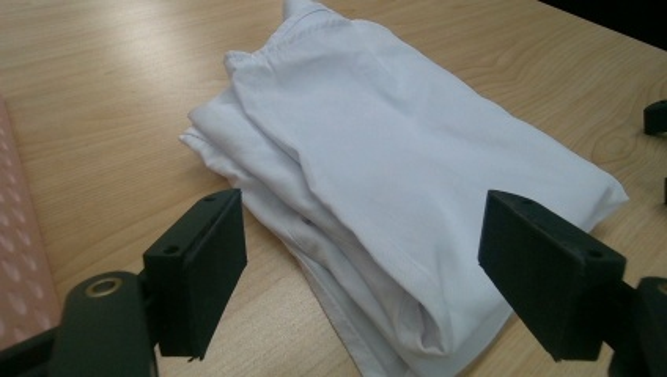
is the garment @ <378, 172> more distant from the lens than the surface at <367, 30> no
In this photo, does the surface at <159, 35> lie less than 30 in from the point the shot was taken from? yes
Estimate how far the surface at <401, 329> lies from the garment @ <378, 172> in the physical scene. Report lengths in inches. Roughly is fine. approx. 3 in
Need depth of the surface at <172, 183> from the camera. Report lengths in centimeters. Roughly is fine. approx. 21 cm
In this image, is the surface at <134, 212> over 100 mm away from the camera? yes
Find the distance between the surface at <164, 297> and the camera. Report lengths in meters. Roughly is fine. approx. 0.07 m
